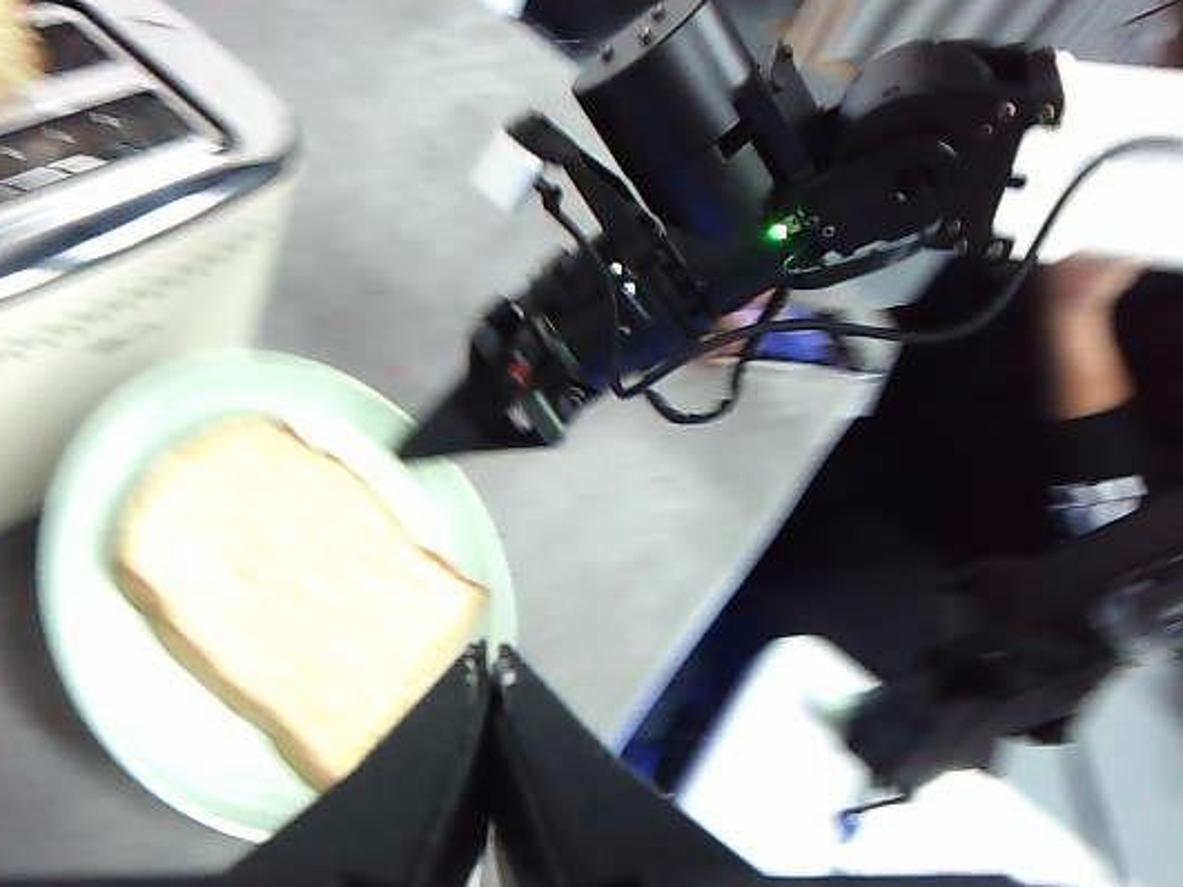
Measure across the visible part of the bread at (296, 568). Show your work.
True span ≈ 11.7 cm
Edges: (197, 676), (369, 489)
Apparent span = √((369 − 197)² + (676 − 489)²) = 254 px
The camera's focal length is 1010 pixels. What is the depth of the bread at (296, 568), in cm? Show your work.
Depth = focal length × true span / apparent span = 1010 × 11.7 / 254 = 46.5 cm
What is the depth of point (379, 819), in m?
0.086
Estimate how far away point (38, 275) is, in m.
0.369
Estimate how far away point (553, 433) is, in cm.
44.6
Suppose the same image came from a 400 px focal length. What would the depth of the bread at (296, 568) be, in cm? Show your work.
Depth = focal length × true span / apparent span = 400 × 11.7 / 254 = 18.4 cm
